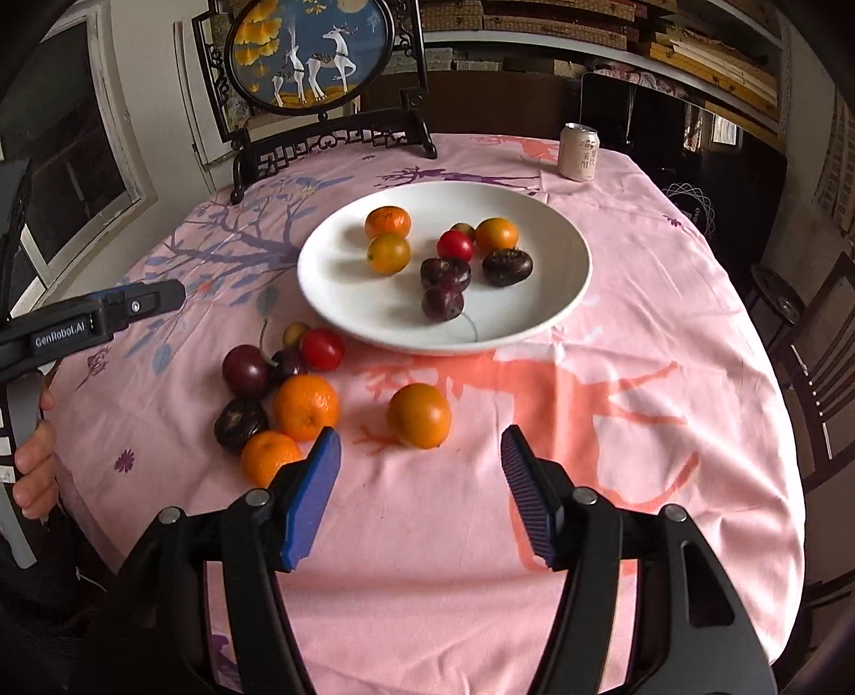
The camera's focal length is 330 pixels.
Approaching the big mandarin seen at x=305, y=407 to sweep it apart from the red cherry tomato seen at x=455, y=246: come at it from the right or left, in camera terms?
right
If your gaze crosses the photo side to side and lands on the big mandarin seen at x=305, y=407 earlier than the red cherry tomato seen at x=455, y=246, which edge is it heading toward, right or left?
right
